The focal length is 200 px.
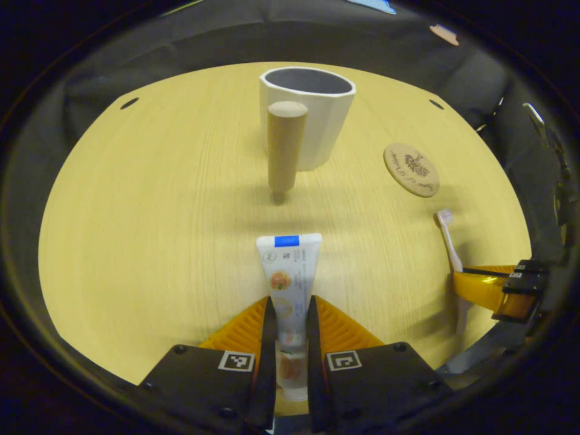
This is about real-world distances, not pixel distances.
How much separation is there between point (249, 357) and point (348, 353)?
4.5 centimetres

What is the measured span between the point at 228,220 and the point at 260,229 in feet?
0.110

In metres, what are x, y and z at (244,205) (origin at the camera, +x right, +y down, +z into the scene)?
(-0.044, -0.014, 0.185)

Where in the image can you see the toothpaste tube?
(289, 284)

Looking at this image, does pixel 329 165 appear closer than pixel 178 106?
Yes

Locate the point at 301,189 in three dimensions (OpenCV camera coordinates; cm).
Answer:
(1.2, -3.3, 19.8)

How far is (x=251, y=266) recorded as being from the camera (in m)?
0.161

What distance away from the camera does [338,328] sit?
95mm

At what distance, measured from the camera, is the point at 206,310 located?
0.140 metres

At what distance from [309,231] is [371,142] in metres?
0.182

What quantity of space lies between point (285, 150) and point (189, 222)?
12.3 centimetres

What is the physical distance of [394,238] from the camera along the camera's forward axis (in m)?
0.183

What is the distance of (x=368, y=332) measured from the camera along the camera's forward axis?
8.7 cm

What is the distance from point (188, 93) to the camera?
0.291m

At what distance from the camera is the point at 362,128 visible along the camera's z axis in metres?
0.256

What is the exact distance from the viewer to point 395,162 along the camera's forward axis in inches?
8.97

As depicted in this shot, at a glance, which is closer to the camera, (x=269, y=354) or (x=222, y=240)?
(x=269, y=354)
